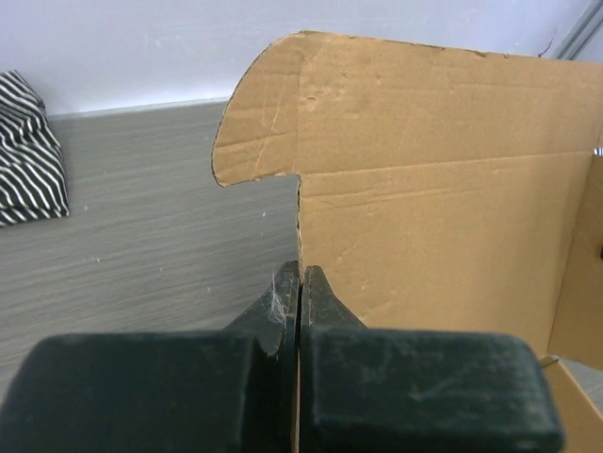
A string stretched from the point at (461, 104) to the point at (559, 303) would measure 8 in.
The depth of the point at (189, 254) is 16 in.
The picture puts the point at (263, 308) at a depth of 4 in.
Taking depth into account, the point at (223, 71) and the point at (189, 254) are 11 in apart.
